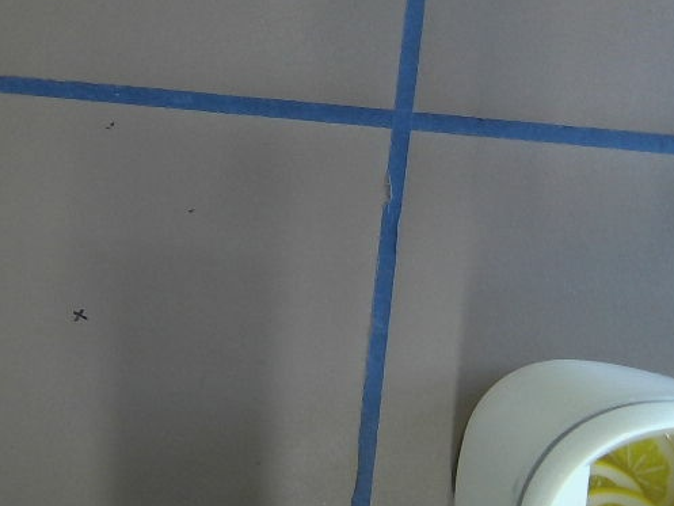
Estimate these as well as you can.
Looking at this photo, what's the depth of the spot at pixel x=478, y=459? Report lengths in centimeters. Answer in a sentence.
Along the camera's viewing axis, the spot at pixel x=478, y=459 is 29.2 centimetres out.

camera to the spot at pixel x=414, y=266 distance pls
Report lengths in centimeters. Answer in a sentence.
The camera is separated from the spot at pixel x=414, y=266 by 34.3 centimetres.

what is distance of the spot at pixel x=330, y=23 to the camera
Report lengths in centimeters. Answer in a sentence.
The estimated depth of the spot at pixel x=330, y=23 from the camera is 34.3 centimetres.

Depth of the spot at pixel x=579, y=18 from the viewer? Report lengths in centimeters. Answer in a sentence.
From where the picture was taken, the spot at pixel x=579, y=18 is about 34.5 centimetres away.

